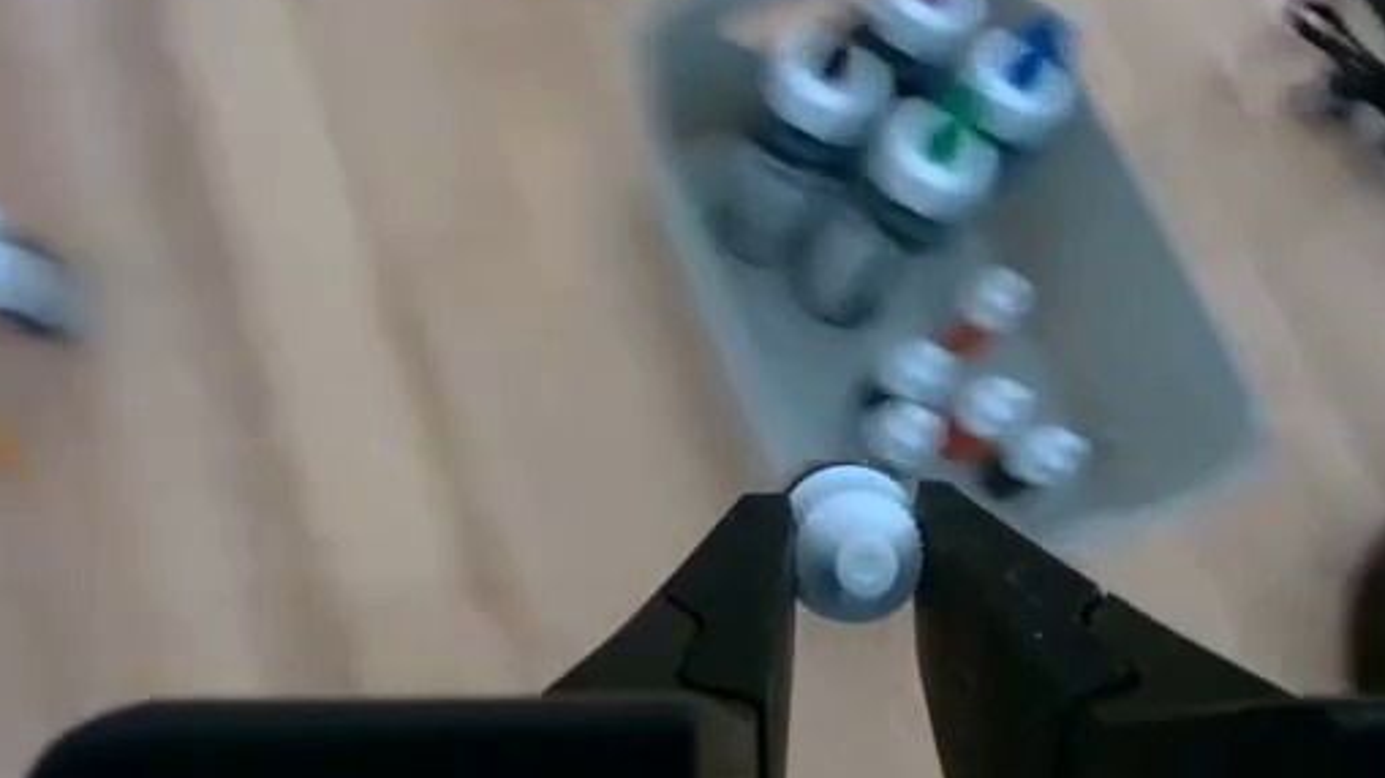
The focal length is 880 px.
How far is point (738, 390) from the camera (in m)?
0.311
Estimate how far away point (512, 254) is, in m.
0.312
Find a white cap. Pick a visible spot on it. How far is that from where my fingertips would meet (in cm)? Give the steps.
Where the fingertips would meet: at (848, 516), depth ≈ 10.9 cm
White cap: at (847, 526), depth ≈ 9.3 cm
Ahead = object depth - fingertip depth = 9.3 - 10.9 = -1.6 cm
Right of the fingertips ≈ -0.2 cm
Down from the fingertips ≈ -0.2 cm
Straight-line distance = √(ahead² + right² + down²) = √((-1.6)² + (-0.2)² + (-0.2)²) = 1.6 cm
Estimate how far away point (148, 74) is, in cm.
30.5
